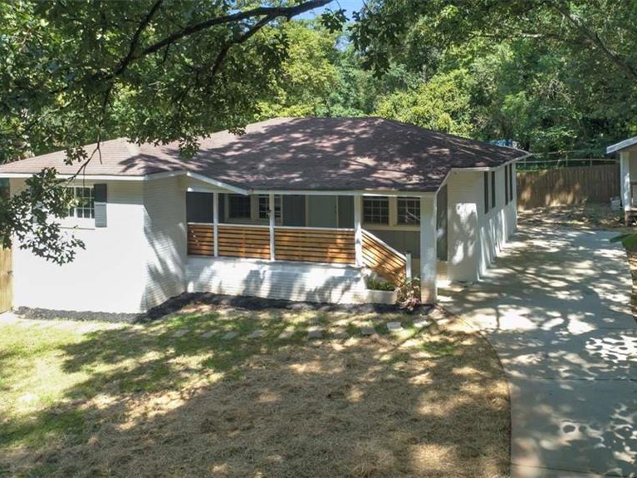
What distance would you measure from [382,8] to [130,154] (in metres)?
6.11

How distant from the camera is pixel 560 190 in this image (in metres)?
28.5

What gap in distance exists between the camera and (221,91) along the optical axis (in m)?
8.31

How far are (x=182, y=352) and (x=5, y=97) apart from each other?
18.3ft

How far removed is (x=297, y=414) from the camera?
7475mm

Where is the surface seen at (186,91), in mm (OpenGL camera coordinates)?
(-1611, 1811, -7841)

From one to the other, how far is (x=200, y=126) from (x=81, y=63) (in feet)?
7.48

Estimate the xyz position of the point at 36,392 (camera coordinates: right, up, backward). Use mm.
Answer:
(-3890, -2122, -8959)

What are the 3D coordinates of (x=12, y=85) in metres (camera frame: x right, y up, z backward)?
(-2.77, 1.39, -5.90)

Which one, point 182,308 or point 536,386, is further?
point 182,308

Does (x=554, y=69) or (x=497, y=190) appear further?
(x=554, y=69)

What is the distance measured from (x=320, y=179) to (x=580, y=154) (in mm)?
21041

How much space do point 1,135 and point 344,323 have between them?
708 centimetres

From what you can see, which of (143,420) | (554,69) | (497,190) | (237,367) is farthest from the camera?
(554,69)

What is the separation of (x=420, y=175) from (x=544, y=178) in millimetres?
18025

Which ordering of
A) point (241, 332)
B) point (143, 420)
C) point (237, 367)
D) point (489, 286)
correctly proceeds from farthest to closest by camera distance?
point (489, 286), point (241, 332), point (237, 367), point (143, 420)

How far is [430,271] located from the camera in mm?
12201

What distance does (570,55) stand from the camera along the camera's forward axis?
20930 millimetres

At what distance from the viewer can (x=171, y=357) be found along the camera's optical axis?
10.1m

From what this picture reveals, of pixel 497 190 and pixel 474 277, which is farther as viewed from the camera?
pixel 497 190

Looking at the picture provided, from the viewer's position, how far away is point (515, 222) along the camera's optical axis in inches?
846

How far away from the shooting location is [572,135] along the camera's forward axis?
1188 inches

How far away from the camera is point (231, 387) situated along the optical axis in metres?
8.56
